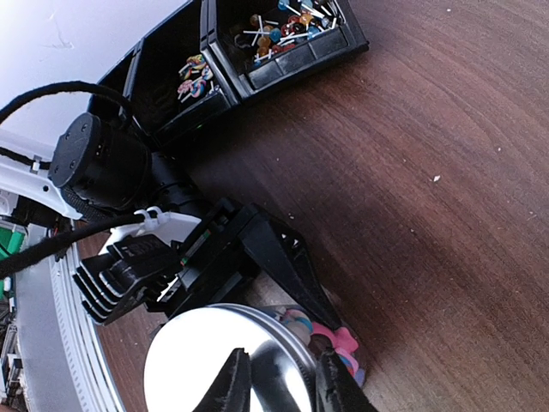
How far back from the lens is point (431, 263) (centimeters)? Number only.
16.8

Which is further off, point (41, 312) or point (245, 389)?
point (41, 312)

Give me the depth of point (401, 270). Give it in centimeters. Number only.
17.6

Estimate the distance that separates point (278, 33) and point (401, 270). Give it in centimeters. Number only.
26.8

Ranking point (278, 33) and point (443, 140) by distance from the camera, which comes out farther?
point (278, 33)

Give the depth of point (280, 246) relative to the camera. Give it in centimeters. Number only.
16.7

